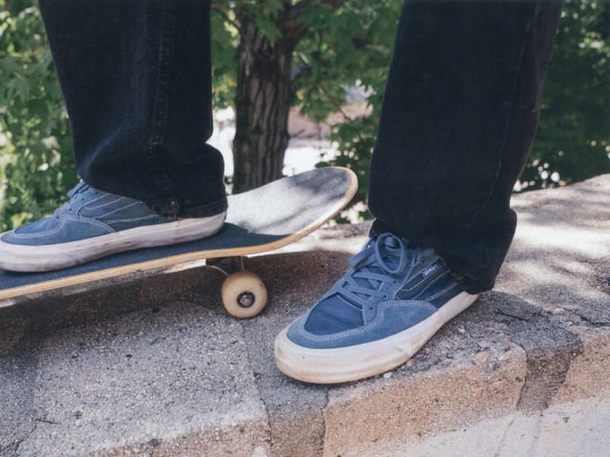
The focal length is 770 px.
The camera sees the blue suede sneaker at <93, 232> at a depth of 918 millimetres.
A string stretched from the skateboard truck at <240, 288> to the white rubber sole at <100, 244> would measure 176 millimetres.
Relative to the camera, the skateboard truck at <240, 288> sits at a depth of 918 millimetres.
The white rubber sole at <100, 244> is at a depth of 922 millimetres.
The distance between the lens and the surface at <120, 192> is 913 millimetres.
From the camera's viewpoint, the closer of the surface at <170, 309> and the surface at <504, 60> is the surface at <504, 60>.
